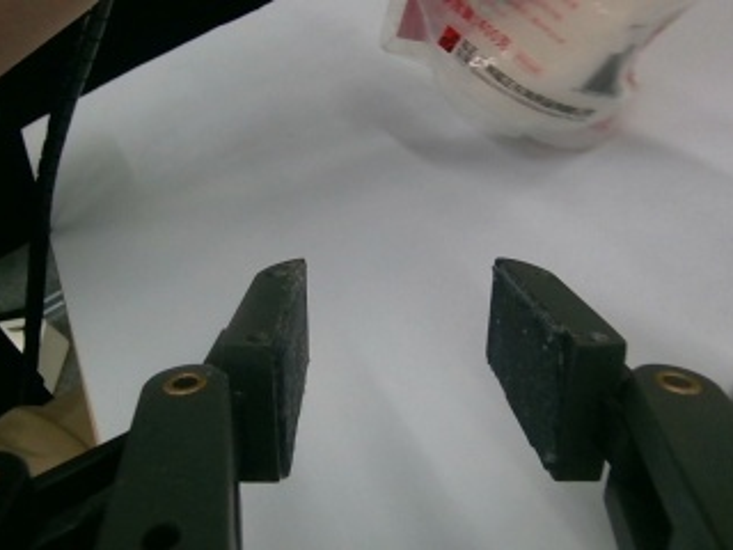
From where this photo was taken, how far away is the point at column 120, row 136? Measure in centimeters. 35.5 cm.
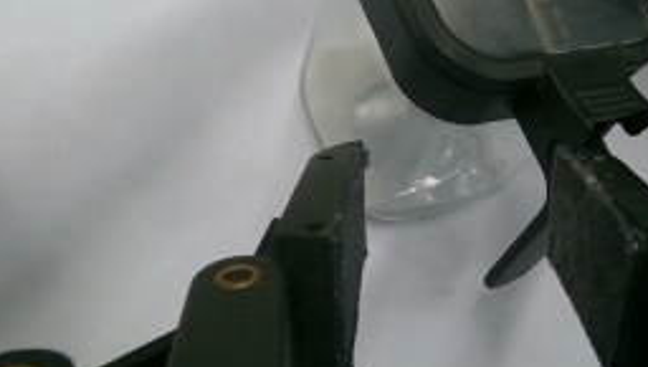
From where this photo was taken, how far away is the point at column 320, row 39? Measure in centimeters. 22.0 cm.
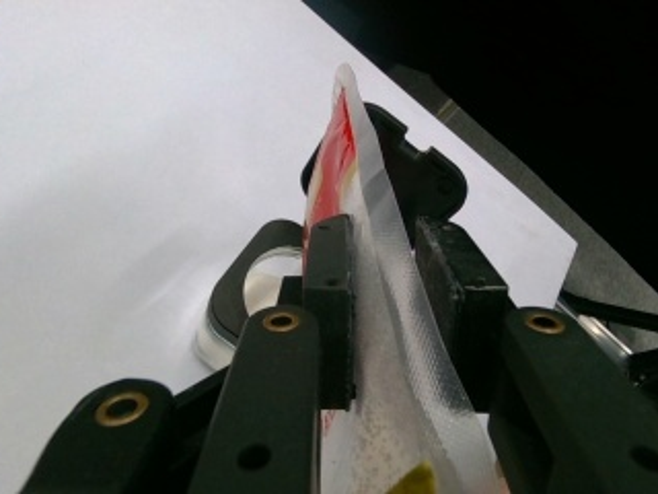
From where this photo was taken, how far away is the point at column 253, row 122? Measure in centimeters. 37.1 cm.
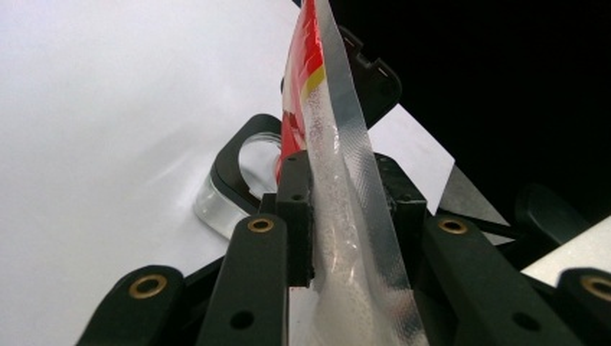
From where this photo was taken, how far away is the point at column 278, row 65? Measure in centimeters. 38.5 cm.
